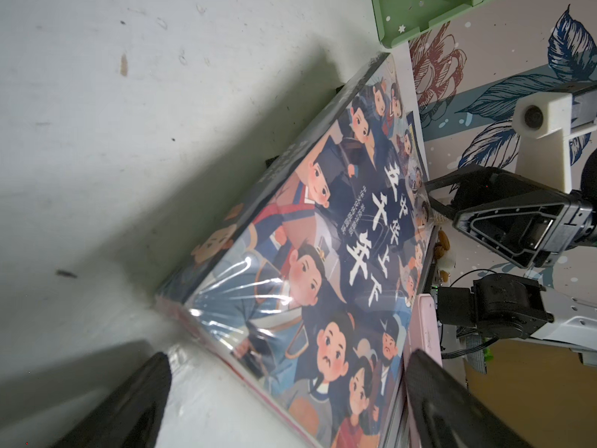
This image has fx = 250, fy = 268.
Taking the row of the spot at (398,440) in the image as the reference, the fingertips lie above it.
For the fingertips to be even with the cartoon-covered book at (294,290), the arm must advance 2.6 cm.
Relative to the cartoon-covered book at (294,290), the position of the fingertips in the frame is lower.
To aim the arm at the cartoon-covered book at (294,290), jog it 0.5 cm right and 0.9 cm up.
